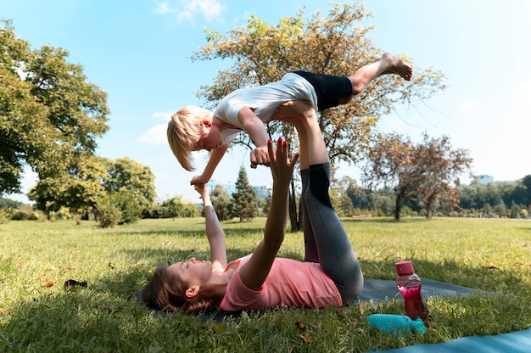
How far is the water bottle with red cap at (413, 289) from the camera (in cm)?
185.4
